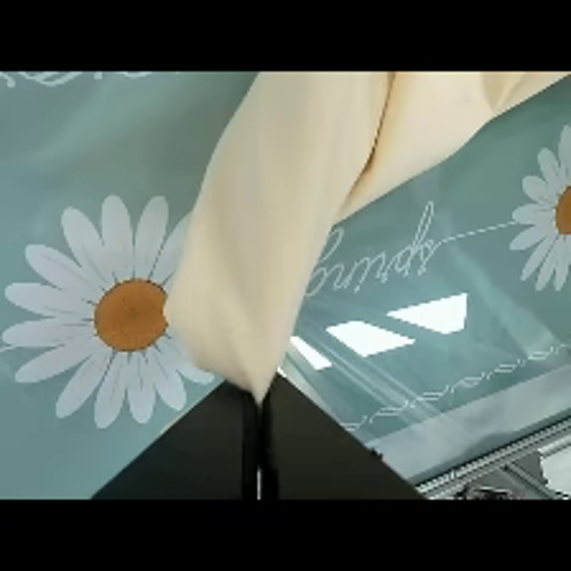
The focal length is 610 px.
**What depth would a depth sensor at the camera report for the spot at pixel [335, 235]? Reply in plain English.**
Around 13.4 inches.

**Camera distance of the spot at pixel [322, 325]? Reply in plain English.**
The spot at pixel [322, 325] sits about 14.0 inches away.

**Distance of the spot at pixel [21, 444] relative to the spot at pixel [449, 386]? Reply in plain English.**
Best guess: 11.0 inches.

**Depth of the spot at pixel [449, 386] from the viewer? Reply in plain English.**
The depth is 16.8 inches.

